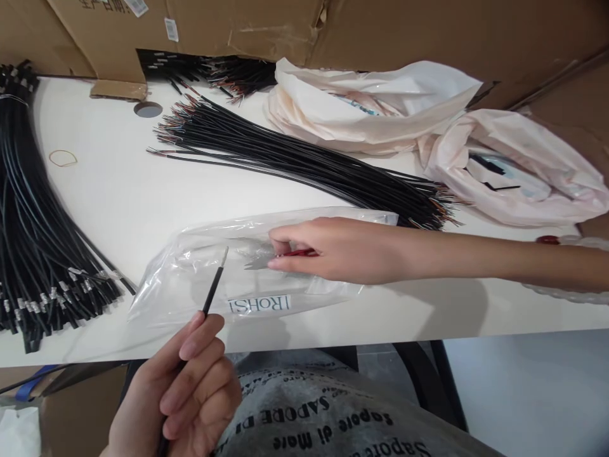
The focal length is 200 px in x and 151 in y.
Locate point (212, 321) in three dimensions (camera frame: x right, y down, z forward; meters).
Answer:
(-0.069, 0.094, 0.140)

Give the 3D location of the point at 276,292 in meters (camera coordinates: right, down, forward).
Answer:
(-0.041, 0.121, 0.285)

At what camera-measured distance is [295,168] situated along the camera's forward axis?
34.7 cm

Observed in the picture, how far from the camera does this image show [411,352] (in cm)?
47.2

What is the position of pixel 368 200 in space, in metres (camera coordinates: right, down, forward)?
(0.100, -0.062, 0.373)

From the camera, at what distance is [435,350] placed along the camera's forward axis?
1.278 metres

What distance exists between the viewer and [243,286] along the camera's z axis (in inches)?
10.74

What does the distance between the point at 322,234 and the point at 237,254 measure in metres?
0.176

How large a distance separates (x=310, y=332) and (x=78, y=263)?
1.089 feet

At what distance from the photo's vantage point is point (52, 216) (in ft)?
0.668

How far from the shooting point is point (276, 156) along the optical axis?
33.7cm

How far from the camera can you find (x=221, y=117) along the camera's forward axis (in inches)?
12.42

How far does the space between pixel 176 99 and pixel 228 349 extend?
55.2cm

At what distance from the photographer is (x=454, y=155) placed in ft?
1.372

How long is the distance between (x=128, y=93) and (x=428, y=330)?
71.3 cm

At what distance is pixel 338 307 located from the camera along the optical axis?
0.313 metres
